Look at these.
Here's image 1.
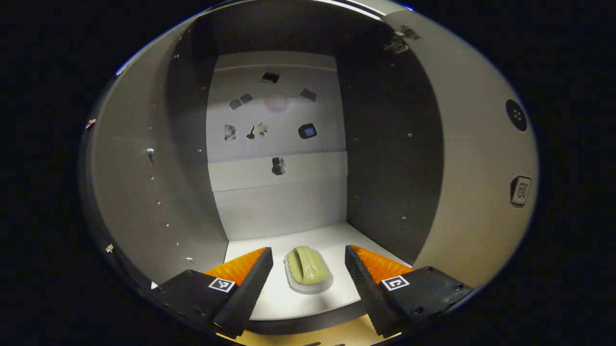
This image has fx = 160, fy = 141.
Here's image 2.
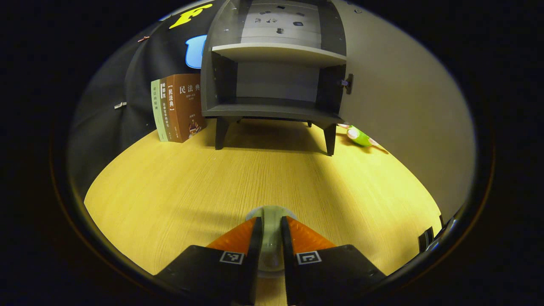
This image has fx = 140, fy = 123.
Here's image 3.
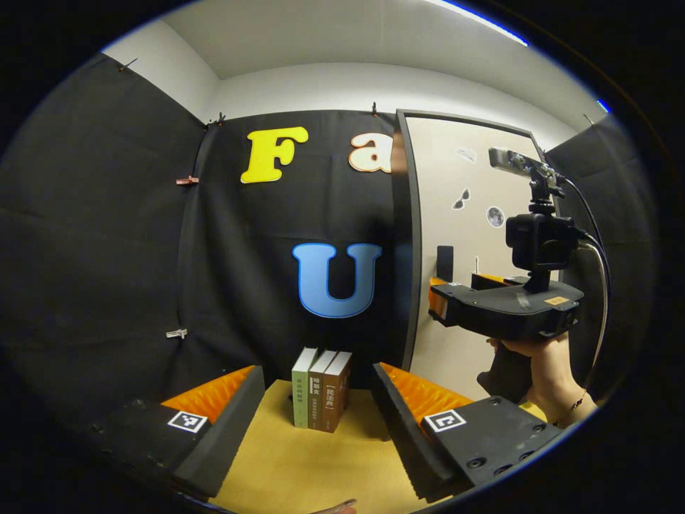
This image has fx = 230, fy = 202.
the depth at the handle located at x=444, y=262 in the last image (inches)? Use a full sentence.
The depth of the handle located at x=444, y=262 in the last image is 15.9in.
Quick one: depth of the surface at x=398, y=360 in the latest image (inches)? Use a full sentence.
The surface at x=398, y=360 in the latest image lies at roughly 19.2in from the camera.
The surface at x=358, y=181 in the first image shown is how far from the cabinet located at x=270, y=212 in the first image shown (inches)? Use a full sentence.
The direct distance between the cabinet located at x=270, y=212 in the first image shown and the surface at x=358, y=181 in the first image shown works out to 10.1in.
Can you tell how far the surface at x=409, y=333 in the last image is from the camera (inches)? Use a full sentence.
As far as I can tell, the surface at x=409, y=333 in the last image is 17.2in from the camera.
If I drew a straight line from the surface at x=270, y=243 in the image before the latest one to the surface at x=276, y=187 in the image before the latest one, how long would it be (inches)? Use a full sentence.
The segment joining the surface at x=270, y=243 in the image before the latest one and the surface at x=276, y=187 in the image before the latest one has a length of 7.3in.
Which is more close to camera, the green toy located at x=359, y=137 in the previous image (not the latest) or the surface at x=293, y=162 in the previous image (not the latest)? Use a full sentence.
Checking the green toy located at x=359, y=137 in the previous image (not the latest) against the surface at x=293, y=162 in the previous image (not the latest), the one with less depth is the surface at x=293, y=162 in the previous image (not the latest).
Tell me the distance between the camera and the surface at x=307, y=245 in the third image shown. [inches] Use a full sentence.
The estimated depth of the surface at x=307, y=245 in the third image shown from the camera is 36.5in.
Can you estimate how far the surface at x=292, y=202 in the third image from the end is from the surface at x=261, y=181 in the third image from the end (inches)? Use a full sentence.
The distance separating the surface at x=261, y=181 in the third image from the end and the surface at x=292, y=202 in the third image from the end is roughly 4.2in.
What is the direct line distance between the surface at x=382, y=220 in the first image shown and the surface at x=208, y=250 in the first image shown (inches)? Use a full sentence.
The direct distance between the surface at x=382, y=220 in the first image shown and the surface at x=208, y=250 in the first image shown works out to 14.9in.
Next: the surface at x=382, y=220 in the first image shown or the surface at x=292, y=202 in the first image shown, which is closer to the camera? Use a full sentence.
Of the surface at x=382, y=220 in the first image shown and the surface at x=292, y=202 in the first image shown, nearest the camera position is the surface at x=382, y=220 in the first image shown.
